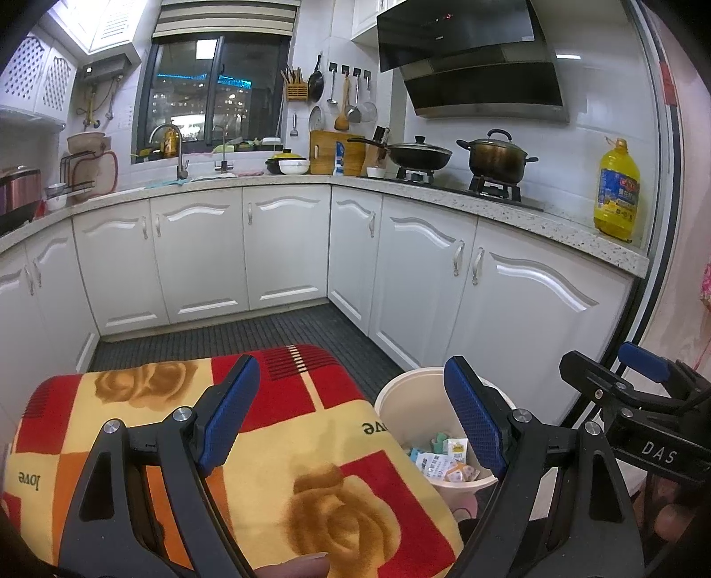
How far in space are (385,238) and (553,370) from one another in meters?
0.753

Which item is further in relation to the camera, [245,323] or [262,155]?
[262,155]

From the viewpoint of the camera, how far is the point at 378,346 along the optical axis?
129.9 cm

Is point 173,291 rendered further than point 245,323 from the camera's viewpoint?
No

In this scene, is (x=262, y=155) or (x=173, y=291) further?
(x=262, y=155)

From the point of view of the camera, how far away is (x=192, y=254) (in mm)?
1147

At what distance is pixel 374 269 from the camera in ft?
3.773

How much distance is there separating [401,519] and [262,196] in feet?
4.308

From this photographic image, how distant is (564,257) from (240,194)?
1.264m

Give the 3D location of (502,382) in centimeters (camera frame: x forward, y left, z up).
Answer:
(65.8, -42.4, -25.9)

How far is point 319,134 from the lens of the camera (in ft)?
4.662

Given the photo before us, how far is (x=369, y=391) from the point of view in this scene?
102.1 centimetres

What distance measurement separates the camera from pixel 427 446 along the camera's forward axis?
0.551m

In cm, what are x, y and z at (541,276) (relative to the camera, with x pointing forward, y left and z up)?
(52.5, -44.2, 3.3)

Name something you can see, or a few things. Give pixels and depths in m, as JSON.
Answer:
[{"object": "red-and-yellow blanket", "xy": [285, 445], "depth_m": 0.265}]

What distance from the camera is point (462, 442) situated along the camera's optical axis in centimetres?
48.3

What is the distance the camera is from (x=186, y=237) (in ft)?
3.615

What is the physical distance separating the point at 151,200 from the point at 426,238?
3.844 feet
